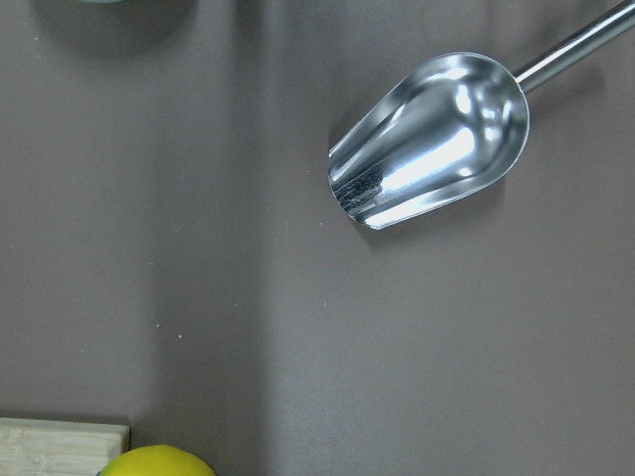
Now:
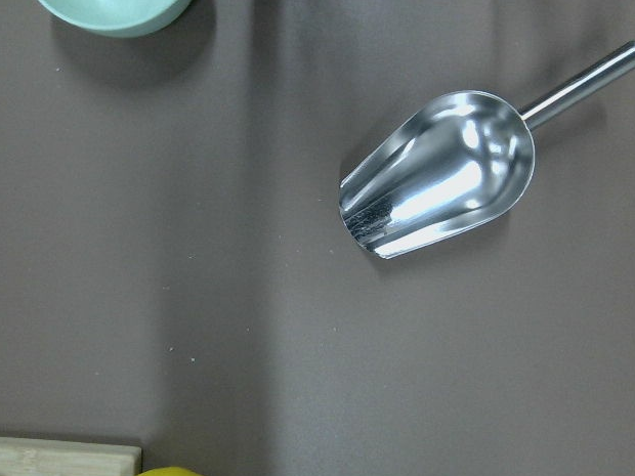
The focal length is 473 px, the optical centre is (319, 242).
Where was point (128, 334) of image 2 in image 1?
[113, 311]
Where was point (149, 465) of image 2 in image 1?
[137, 442]
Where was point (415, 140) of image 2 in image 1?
[405, 106]
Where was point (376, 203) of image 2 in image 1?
[366, 173]
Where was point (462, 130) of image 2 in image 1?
[454, 95]
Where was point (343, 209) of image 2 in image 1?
[332, 179]
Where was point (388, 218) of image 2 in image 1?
[378, 188]
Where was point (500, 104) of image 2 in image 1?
[493, 67]
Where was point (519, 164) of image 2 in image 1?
[513, 129]
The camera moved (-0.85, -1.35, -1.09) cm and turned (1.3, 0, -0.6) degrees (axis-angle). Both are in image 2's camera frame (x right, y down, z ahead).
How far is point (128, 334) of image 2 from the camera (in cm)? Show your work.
Match in image 1: (113, 311)
Lens distortion: small
With the camera's turn undone = (113, 311) rotated by (-1.3, 0, 0.6) degrees = (112, 320)
Parallax in x = 112 − 128 = -16 px
Pixels from centre = 112 − 319 = -207 px
Depth = (focal length × move right − pixels from centre × move ahead) ÷ parallax = (473 × (-0.85) − (-207) × (-1.09)) ÷ (-16) = (-402.05 − 225.63) ÷ (-16) = -627.68 ÷ (-16) = 39.2 cm
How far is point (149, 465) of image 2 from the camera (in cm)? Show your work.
Match in image 1: (137, 442)
Lens distortion: small
With the camera's turn undone = (137, 442) rotated by (-1.3, 0, 0.6) degrees = (133, 453)
Parallax in x = 133 − 149 = -16 px
Pixels from centre = 133 − 319 = -186 px
Depth = (focal length × move right − pixels from centre × move ahead) ÷ parallax = (473 × (-0.85) − (-186) × (-1.09)) ÷ (-16) = (-402.05 − 202.74) ÷ (-16) = -604.79 ÷ (-16) = 37.8 cm
